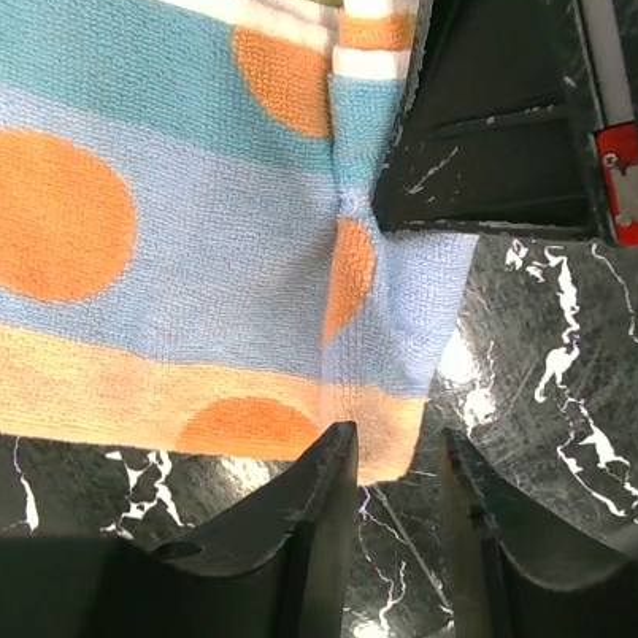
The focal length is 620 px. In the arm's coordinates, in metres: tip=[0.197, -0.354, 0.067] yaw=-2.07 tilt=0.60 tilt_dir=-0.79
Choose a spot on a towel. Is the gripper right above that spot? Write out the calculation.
Towel: pixel (146, 261)
Spot straight below the gripper: (378, 404)
Offset right in the picture ~ -0.060 m
Offset up in the picture ~ 0.040 m
Picture right, in the arm's axes = (cos(yaw), sin(yaw)) = (cos(-2.07), sin(-2.07)) = (-0.479, -0.878)
Picture up, in the arm's axes = (-sin(yaw), cos(yaw)) = (0.878, -0.479)
Move = offset right * picture right + offset up * picture up = -0.060 * (-0.479, -0.878) + 0.040 * (0.878, -0.479) = (0.064, 0.034) m
Goal = tip + move = (0.197, -0.354) + (0.064, 0.034) = (0.261, -0.320) m
Distance to move = sqrt(0.064**2 + 0.034**2) = 0.072 m
Lined up (within 0.02 m)? 0.072 >= 0.02, so no
